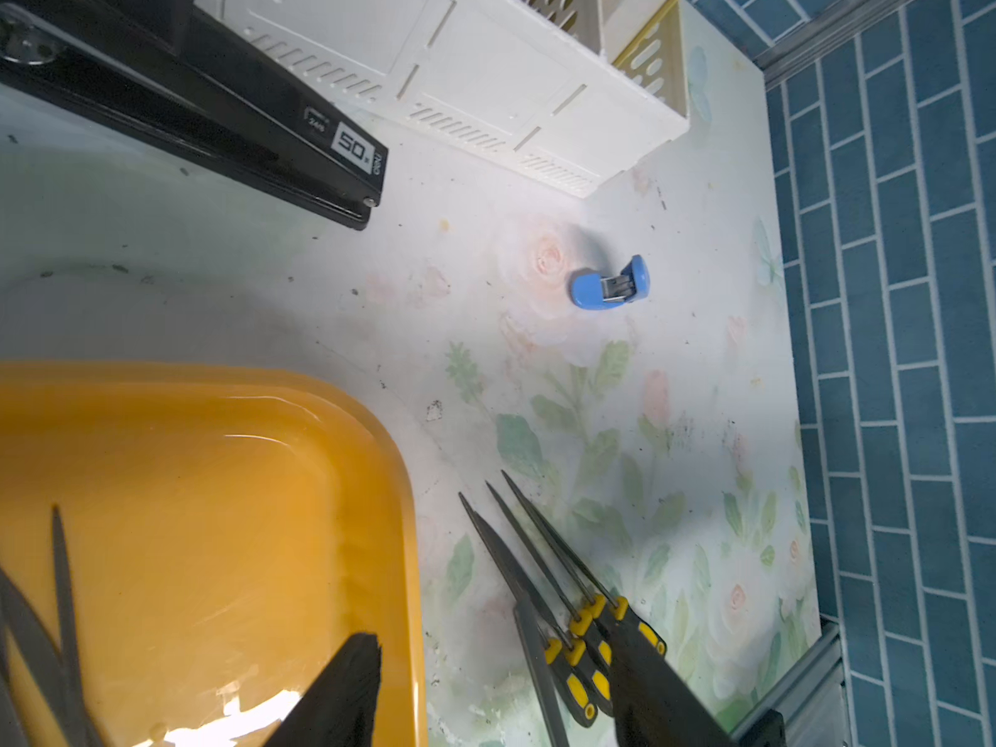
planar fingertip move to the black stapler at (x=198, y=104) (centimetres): 11.0 to the left and 10.8 up
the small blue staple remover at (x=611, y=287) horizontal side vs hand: right
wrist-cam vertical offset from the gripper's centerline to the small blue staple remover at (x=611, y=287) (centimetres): 1.0 up
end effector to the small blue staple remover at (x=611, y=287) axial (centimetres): 26.3
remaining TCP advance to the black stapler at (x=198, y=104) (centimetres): 12.5
